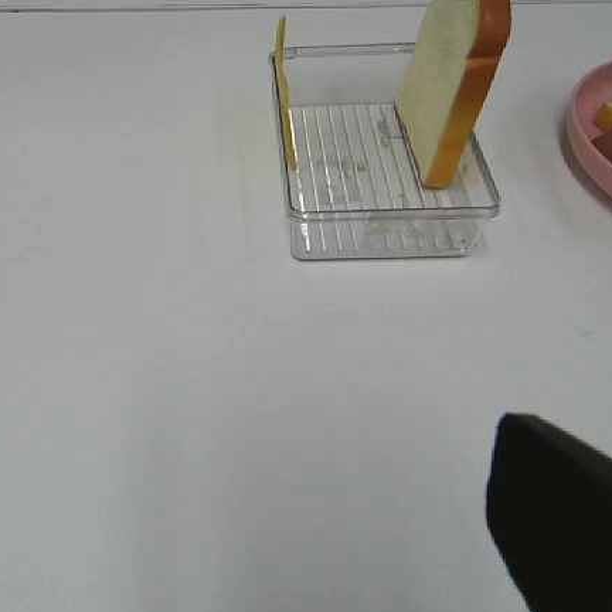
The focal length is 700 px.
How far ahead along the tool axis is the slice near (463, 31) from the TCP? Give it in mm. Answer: 372 millimetres.
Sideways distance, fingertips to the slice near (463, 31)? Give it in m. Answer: Right 0.168 metres.
